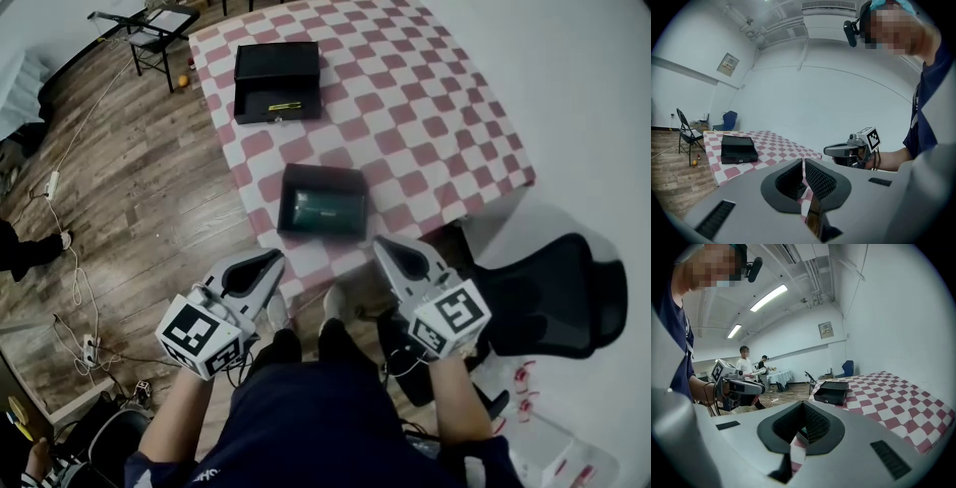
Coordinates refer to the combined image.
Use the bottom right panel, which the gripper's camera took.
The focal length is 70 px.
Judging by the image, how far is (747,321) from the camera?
2353 millimetres

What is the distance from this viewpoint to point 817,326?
95.39 inches

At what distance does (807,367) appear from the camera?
2.915 meters

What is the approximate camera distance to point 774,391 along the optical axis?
282.9 cm

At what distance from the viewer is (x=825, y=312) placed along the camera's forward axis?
87.22 inches

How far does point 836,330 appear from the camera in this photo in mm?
2241

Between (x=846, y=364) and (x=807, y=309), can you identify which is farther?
(x=807, y=309)

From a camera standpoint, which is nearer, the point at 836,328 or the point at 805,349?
the point at 836,328

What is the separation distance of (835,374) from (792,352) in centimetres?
190.0

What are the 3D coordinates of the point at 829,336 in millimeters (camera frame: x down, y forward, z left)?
(-1013, 2368, -935)

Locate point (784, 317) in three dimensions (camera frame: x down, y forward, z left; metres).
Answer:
(-2.067, 2.736, 0.800)

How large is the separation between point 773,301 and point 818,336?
6.527 ft

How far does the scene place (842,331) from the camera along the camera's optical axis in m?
2.166

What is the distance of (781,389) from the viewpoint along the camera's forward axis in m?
2.672

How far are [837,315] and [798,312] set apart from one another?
4.913ft

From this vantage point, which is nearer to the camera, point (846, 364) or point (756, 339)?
point (846, 364)

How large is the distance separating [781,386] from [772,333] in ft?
7.933

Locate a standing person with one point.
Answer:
[744,360]
